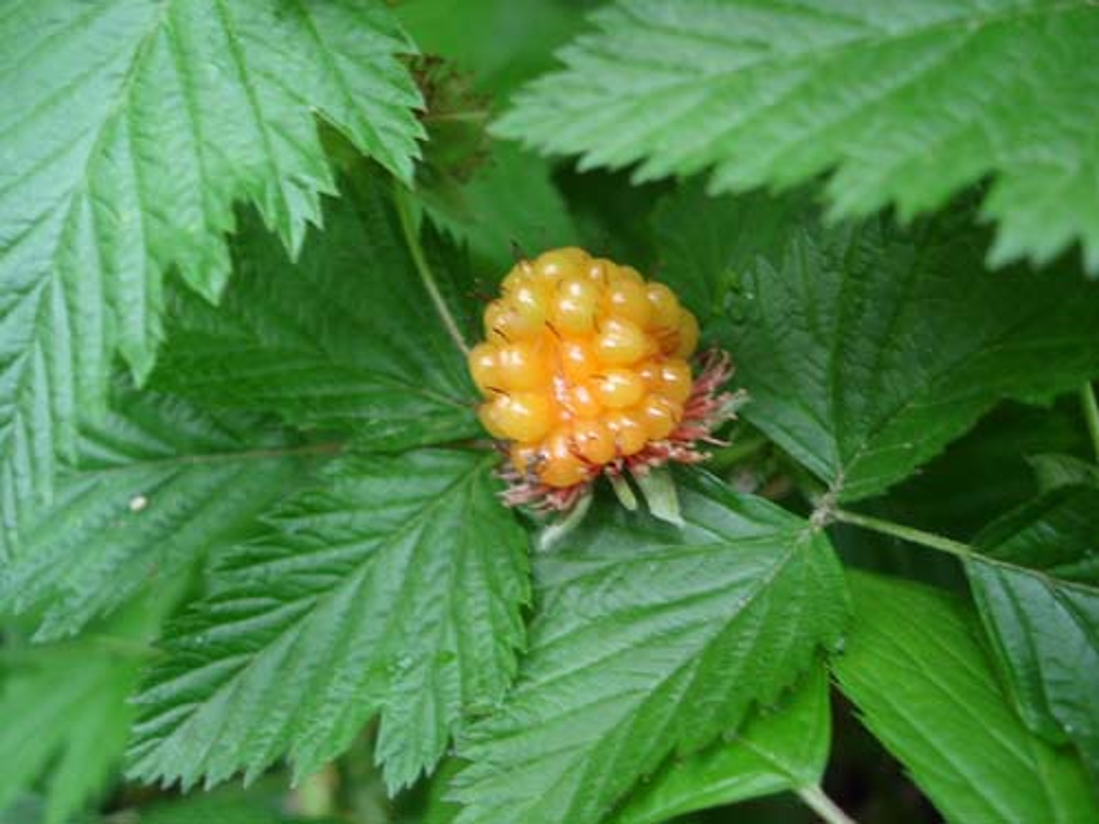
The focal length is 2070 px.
[request] How far is the plant stem at (423,264) from me, looking through this camera?
[reply] 185 mm
[request] Find the distance between the green leaf at (348,627) and the camera.
[reply] 175 mm
[request] Between point (174,548) and the green leaf at (348,627), what's the distance?
[reply] 27 mm
[request] Measure how far the plant stem at (423,264) and the salmonberry fruit at (590,376) are from each other.
[reply] 27 mm
[request] Of the two, point (174,548) and the salmonberry fruit at (590,376), which is closest to the camera?
[reply] the salmonberry fruit at (590,376)
[request] Find the real distance, not the image one, between point (579,466) and point (60,343).
[reply] 43 mm
[request] Say the depth of point (60,343).
[reply] 167 mm
